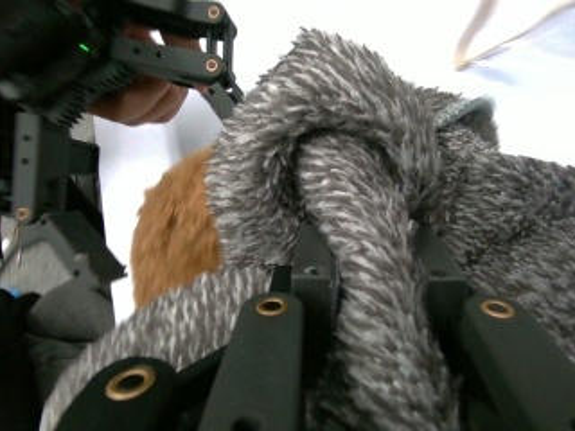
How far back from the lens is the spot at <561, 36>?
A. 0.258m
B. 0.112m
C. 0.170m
A
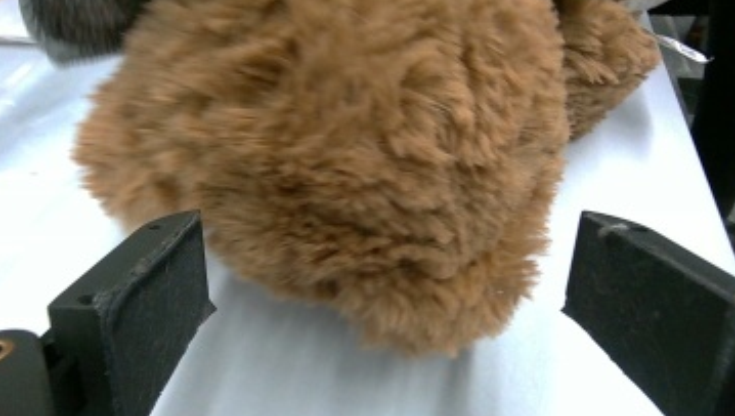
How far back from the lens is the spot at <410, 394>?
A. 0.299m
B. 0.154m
B
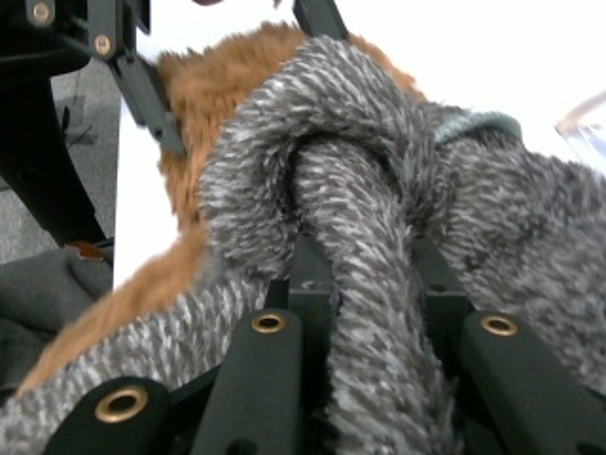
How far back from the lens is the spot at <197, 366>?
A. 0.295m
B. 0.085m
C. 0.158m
B
